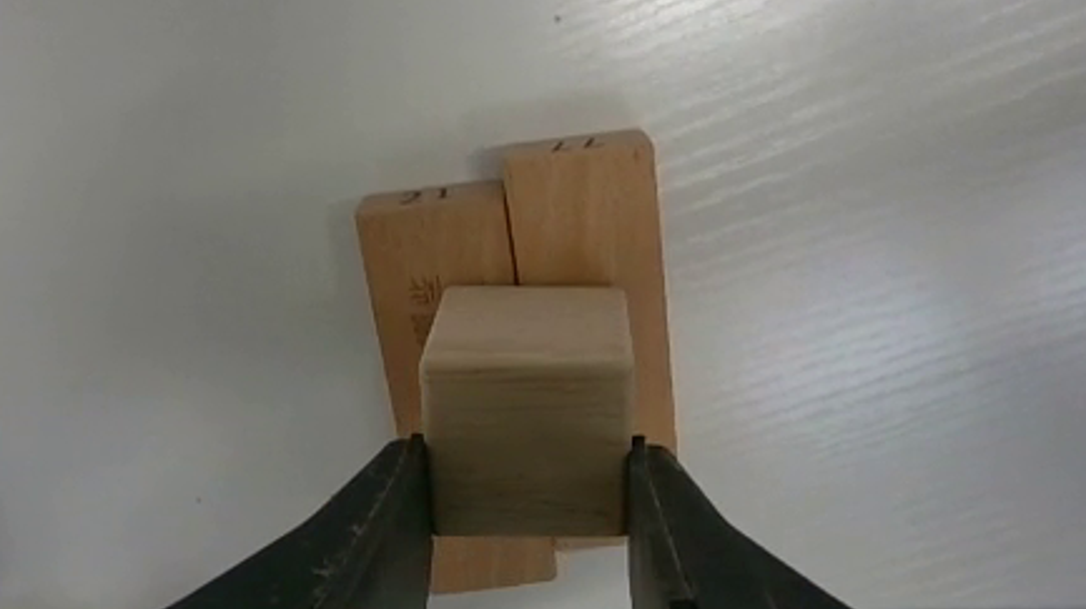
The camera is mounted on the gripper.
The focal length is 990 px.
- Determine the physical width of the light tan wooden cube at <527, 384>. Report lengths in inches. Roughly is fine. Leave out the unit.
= 1
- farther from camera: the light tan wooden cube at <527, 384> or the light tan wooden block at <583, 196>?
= light tan wooden block
